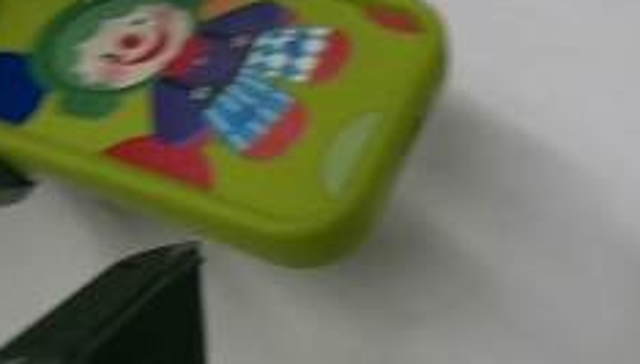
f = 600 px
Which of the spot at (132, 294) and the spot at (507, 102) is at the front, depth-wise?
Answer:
the spot at (132, 294)
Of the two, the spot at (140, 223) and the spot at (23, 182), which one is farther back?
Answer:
the spot at (140, 223)
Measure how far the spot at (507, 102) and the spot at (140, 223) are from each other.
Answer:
approximately 5.2 inches
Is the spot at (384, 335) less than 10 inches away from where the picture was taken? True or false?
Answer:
true
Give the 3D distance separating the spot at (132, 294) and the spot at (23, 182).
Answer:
approximately 3.6 inches
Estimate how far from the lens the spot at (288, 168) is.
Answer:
approximately 5.0 inches
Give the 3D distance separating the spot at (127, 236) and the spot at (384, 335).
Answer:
approximately 3.8 inches
